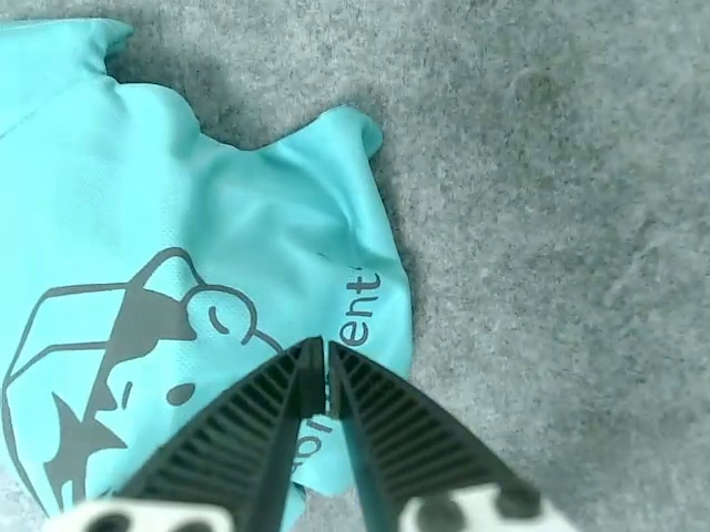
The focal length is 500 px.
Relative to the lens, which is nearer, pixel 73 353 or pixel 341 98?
pixel 73 353

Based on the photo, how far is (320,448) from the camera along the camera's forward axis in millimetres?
203

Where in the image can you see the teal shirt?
[168,200]

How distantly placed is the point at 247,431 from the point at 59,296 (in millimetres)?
116

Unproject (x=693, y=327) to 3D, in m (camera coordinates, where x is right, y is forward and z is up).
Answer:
(0.165, 0.244, -0.029)

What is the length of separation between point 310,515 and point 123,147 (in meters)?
0.207

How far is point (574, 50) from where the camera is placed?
9.09 inches

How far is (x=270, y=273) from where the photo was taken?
0.194 m

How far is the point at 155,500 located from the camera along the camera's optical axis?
0.255ft

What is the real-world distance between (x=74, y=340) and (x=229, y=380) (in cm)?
5.4

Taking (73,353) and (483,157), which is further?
(483,157)

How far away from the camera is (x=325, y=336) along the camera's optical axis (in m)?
0.205

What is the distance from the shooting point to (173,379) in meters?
0.172

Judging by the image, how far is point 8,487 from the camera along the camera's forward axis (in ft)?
0.934

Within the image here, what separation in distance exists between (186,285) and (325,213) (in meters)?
0.071

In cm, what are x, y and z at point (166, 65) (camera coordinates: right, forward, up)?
(-9.1, 24.5, 9.8)

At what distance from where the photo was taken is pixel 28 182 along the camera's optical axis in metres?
0.185

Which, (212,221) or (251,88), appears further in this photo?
(251,88)
